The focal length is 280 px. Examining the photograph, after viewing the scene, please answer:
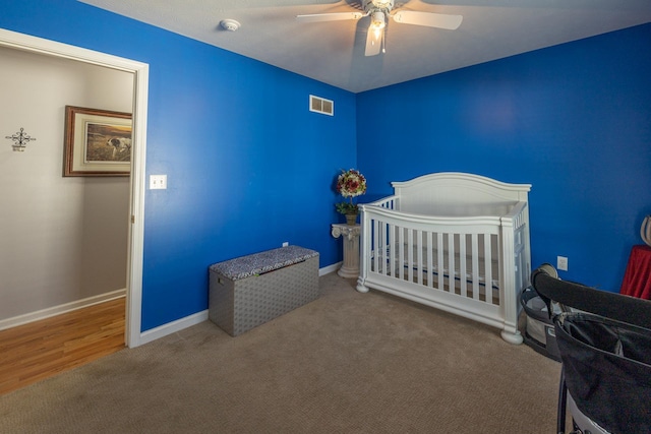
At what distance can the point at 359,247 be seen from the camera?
3.53 m

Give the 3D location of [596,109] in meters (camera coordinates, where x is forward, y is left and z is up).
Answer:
(2.35, -2.24, 0.89)

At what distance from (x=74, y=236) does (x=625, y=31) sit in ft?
16.3

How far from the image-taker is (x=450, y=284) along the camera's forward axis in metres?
2.45

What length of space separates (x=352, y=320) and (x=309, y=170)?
5.77 ft

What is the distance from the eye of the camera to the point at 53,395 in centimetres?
158

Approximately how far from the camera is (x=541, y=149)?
2.62 m

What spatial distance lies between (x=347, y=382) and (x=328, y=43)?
2.58m

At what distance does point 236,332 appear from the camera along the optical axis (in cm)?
221

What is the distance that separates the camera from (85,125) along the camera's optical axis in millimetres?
2613

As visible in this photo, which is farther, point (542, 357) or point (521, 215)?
point (521, 215)

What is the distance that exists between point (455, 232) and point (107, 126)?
3374 mm

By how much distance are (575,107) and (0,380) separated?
4.57 meters

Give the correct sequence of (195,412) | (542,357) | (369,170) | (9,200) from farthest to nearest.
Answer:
(369,170) → (9,200) → (542,357) → (195,412)

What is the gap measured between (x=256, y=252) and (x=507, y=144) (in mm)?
2704

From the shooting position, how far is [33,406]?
4.95 ft

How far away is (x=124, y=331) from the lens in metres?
2.27

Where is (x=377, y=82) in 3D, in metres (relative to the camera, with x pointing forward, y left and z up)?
(3.52, -0.65, 1.66)

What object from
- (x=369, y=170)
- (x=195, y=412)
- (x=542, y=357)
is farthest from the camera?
(x=369, y=170)

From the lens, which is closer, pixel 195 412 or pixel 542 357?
pixel 195 412

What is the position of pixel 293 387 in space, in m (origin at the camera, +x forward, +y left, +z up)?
(1.66, 0.19, -1.00)

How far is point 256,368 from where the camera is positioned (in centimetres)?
183
